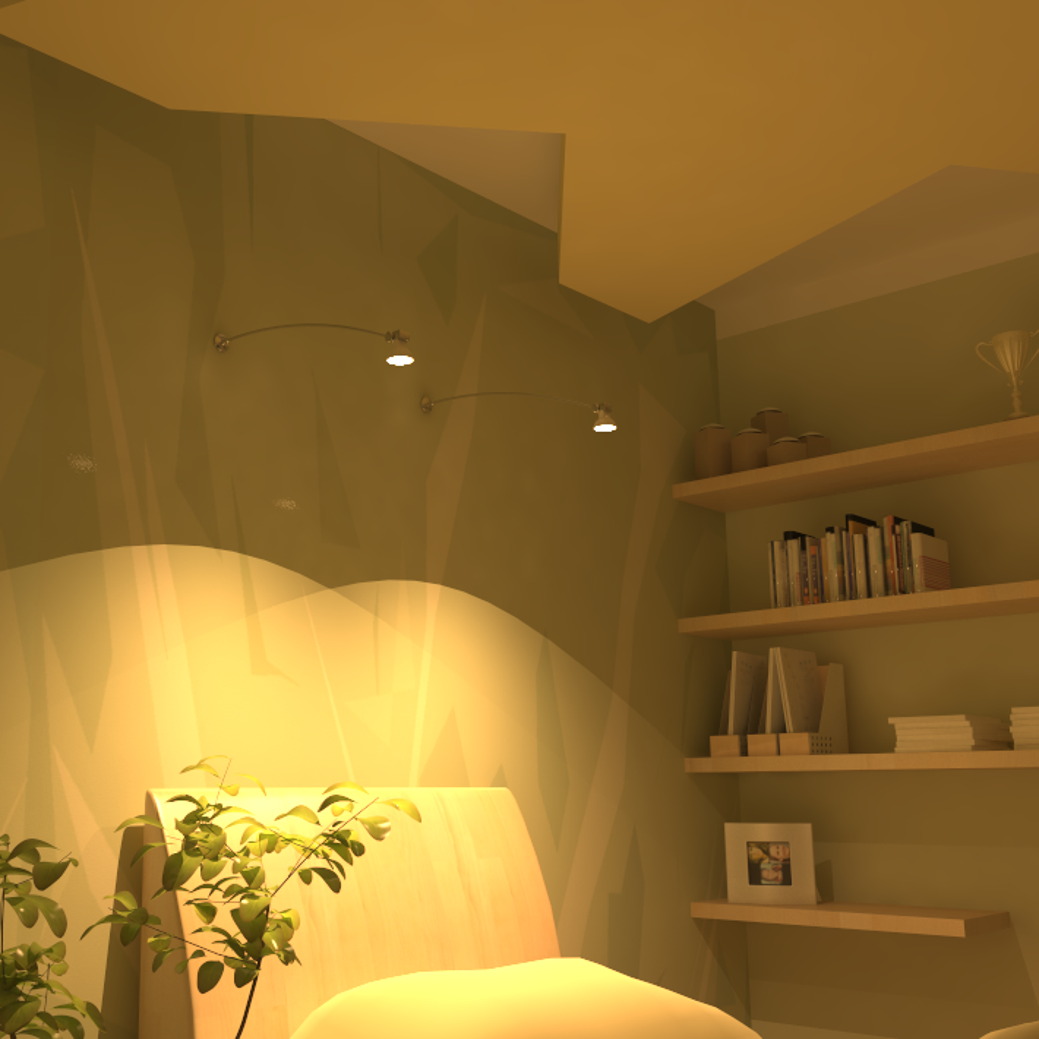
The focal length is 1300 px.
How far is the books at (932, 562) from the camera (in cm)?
341.4
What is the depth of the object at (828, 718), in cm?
360.6
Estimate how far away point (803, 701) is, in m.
3.603
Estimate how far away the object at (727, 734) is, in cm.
375.9
